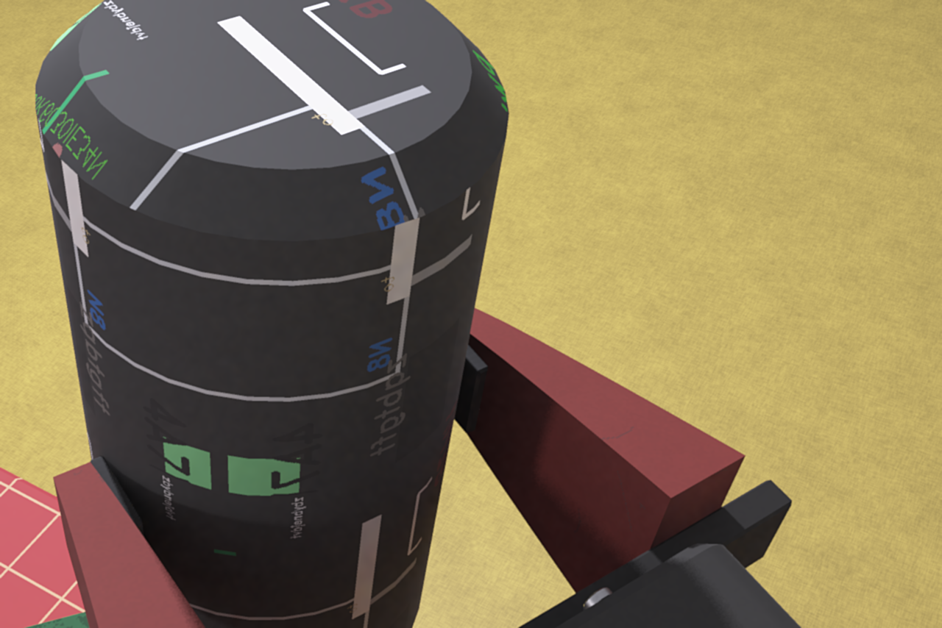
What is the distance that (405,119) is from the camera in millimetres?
147

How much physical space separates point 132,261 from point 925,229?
1893mm

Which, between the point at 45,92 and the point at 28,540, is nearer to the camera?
the point at 45,92

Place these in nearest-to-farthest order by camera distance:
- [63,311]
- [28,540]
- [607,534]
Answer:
1. [607,534]
2. [28,540]
3. [63,311]

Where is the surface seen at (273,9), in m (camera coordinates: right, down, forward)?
(-0.028, -0.043, 0.162)

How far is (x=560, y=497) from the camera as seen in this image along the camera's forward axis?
7.99 inches

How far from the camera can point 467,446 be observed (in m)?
1.617

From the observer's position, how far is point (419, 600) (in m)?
0.236

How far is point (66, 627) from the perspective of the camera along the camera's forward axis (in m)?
0.367

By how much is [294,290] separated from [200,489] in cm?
4.5

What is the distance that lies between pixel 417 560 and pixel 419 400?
0.053 m

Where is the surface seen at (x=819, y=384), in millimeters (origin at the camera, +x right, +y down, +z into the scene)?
(498, 102, 1659)

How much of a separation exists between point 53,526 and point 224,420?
0.301 meters

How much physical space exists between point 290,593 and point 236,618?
1.2 cm

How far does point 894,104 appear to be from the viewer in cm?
209.7

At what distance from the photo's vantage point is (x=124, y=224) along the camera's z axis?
14.0 cm

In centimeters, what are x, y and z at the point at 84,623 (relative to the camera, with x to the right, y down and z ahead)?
(-12.3, 9.8, 36.8)

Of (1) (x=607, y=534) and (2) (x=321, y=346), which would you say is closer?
(2) (x=321, y=346)

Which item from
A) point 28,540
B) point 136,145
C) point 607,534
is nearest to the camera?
point 136,145

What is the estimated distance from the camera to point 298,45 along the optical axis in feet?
0.513

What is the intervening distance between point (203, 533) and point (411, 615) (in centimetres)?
6.4

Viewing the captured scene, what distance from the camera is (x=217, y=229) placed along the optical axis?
13.6 cm

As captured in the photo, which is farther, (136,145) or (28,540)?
(28,540)
